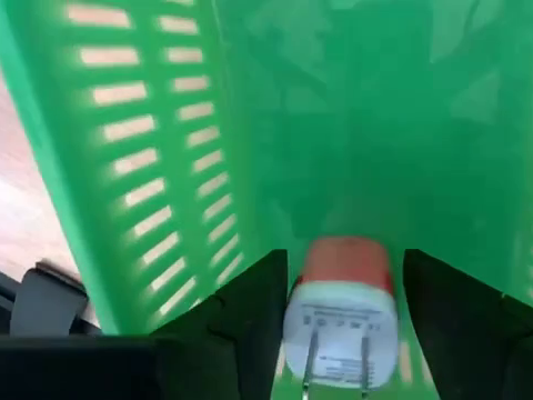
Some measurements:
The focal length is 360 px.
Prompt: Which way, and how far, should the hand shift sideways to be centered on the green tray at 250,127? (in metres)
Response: Left by 0.030 metres.

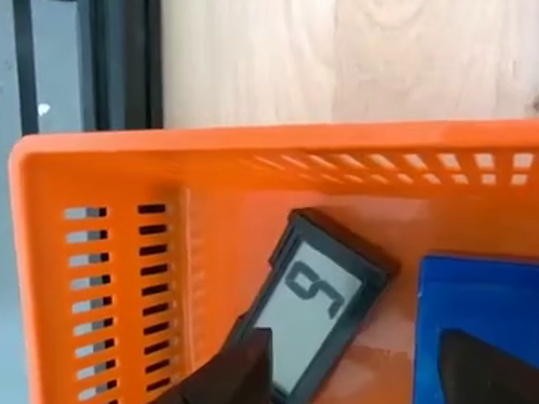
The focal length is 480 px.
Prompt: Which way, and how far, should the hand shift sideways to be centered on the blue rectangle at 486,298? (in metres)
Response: Right by 0.036 metres.

